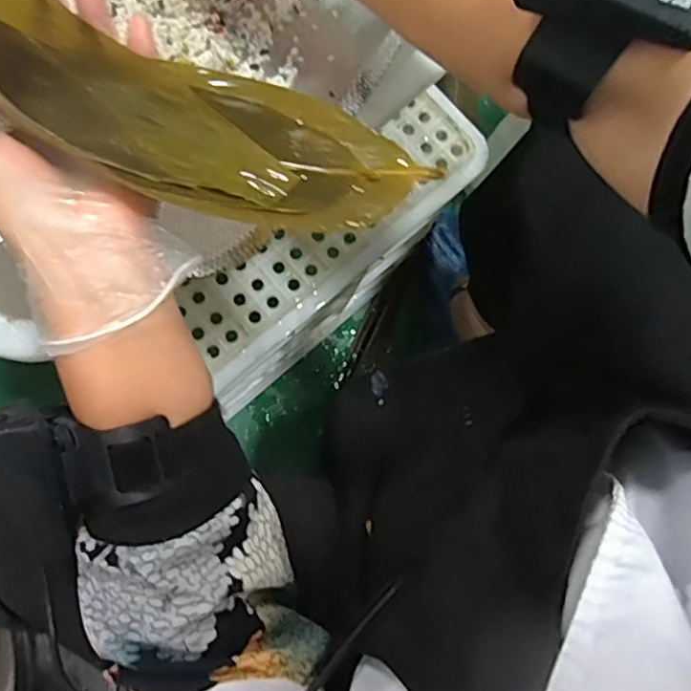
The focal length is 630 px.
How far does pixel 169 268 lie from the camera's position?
0.896 feet

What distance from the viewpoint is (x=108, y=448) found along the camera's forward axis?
0.876 ft

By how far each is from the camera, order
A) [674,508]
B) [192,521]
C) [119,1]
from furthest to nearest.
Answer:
[119,1]
[192,521]
[674,508]

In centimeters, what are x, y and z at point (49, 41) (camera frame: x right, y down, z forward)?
(-14.4, -14.8, 28.2)

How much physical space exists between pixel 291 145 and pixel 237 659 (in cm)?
23.2

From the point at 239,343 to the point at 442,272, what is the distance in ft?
1.312

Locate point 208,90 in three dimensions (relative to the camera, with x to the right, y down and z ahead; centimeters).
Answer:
(-6.4, -11.9, 28.0)

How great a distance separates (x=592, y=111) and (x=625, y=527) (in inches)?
6.89

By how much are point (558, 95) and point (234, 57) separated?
237 mm

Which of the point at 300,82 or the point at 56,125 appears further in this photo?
the point at 300,82

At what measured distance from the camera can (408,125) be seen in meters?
0.595

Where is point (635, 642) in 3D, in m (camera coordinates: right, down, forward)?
(0.081, 0.084, 0.197)

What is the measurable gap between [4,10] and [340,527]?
361 millimetres

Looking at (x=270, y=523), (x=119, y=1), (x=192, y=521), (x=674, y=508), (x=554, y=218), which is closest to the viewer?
(x=674, y=508)

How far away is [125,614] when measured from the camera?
287 mm

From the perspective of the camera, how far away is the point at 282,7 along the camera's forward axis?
434 mm

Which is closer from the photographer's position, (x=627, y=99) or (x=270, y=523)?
(x=627, y=99)

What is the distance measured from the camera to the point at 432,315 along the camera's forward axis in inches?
33.86

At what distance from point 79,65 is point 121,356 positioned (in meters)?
0.146

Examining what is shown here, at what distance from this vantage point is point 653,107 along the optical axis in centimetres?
25.7

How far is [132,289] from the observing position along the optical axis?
263 mm

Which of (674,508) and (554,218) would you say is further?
(554,218)

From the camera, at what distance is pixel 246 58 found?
421mm
